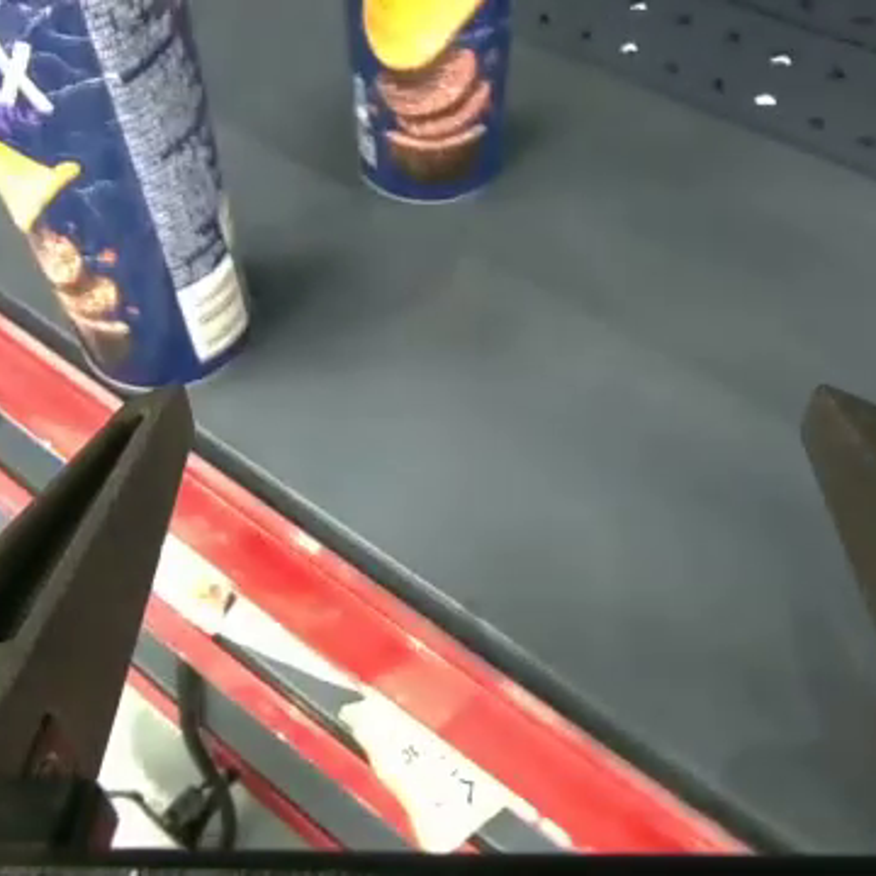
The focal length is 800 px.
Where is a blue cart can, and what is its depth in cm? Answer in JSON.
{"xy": [427, 45], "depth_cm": 28.9}
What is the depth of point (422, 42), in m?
0.29
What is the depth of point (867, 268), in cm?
32.9
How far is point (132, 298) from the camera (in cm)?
24.5
